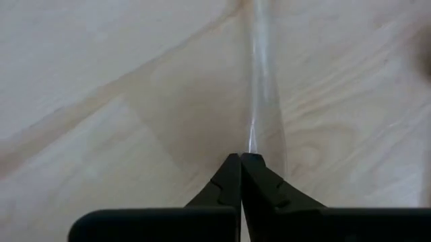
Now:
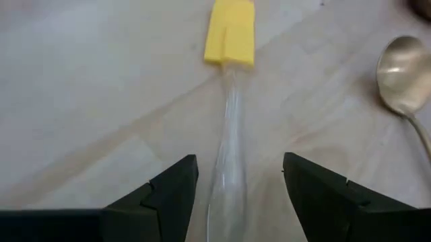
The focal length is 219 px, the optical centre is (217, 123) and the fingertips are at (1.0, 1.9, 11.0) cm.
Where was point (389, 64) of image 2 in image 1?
out of view
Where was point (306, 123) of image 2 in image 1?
[323, 92]
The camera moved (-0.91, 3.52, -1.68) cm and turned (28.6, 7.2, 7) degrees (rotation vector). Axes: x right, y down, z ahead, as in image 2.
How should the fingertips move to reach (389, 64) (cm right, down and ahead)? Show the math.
Match in image 1: out of view, so can't triangulate
Depth ≈ 14.2 cm
Right of the camera ≈ 11.4 cm
Down from the camera ≈ -3.8 cm
Offset = (right, down, depth) - fingertips = (11.4, -3.8, 14.2) - (1.0, 1.9, 11.0) = (10.4, -5.7, 3.2) cm
Is that point where the fingertips would close? no
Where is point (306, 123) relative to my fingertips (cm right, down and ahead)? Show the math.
Match in image 1: (323, 92)
Lens distortion: small
Without the rotation = (323, 92) rotated by (-28.6, -7.2, -7) degrees = (296, 192)
Disparity in y = 192 - 123 = 69 px
Pixels from centre = 192 - 123 = 69 px
Depth = (focal length × move down - pixels from centre × move ahead) / disparity = (219 × 3.52 - 69 × (-1.68)) / 69 = (770.88 - (-115.92)) / 69 = 886.8 / 69 = 12.9 cm
Right of the camera = (x - centre x) × depth / focal length = (306 - 217) × 12.9 / 219 = 5.2 cm
Down from the camera = (y - centre y) × depth / focal length = (123 - 123) × 12.9 / 219 = 0.0 cm
Offset = (right, down, depth) - fingertips = (5.2, 0.0, 12.9) - (1.0, 1.9, 11.0) = (4.2, -1.9, 1.9) cm
Is that point where the fingertips would close? no
